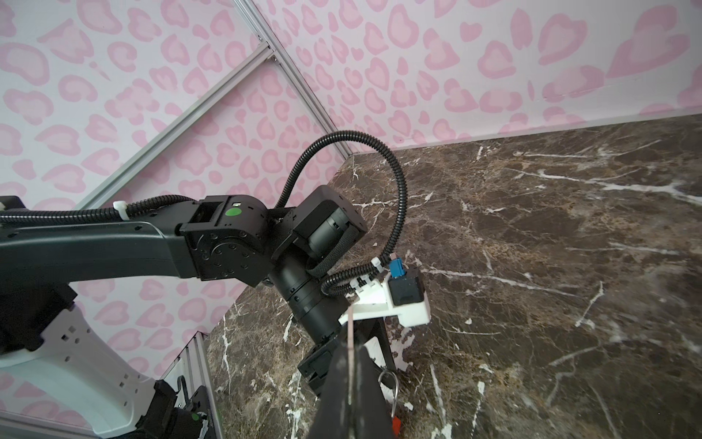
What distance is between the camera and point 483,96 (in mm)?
490

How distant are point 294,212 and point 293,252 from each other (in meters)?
0.04

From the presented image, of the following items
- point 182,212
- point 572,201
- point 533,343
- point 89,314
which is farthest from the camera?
point 89,314

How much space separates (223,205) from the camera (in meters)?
0.26

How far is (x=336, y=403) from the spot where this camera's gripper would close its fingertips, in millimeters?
29

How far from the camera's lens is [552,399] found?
229 mm

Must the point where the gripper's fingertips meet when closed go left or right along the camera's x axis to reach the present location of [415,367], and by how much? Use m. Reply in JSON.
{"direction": "right", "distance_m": 0.086}

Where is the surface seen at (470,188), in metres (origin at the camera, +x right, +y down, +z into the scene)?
(0.223, -0.054, 0.451)

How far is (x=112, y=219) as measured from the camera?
227 millimetres

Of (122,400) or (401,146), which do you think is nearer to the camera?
(122,400)

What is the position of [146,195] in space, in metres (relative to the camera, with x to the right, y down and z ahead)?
(-0.515, -0.059, 0.625)

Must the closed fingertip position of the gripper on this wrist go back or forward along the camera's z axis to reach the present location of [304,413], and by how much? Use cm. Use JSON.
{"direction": "back", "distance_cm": 3.1}

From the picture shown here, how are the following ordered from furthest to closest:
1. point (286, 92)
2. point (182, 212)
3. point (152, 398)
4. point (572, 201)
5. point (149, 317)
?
1. point (286, 92)
2. point (149, 317)
3. point (152, 398)
4. point (572, 201)
5. point (182, 212)

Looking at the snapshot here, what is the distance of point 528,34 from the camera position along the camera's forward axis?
38.2cm

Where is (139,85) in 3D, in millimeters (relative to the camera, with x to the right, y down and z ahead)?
(-506, -304, 593)

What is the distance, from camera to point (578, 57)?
36.6 centimetres

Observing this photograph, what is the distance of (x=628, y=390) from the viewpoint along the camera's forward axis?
0.679 ft

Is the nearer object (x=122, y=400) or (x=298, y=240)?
(x=298, y=240)

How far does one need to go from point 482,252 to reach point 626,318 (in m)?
0.15

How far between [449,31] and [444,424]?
56.3 centimetres

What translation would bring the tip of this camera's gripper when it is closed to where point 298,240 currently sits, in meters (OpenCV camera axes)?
(-0.051, -0.031, 0.161)

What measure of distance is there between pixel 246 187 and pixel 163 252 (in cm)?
57.4

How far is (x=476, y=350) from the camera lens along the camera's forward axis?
28.9 centimetres

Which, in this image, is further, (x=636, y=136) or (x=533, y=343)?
(x=636, y=136)

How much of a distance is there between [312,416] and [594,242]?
37.3cm

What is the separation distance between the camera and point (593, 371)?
0.738ft

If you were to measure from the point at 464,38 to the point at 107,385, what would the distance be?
2.423 ft
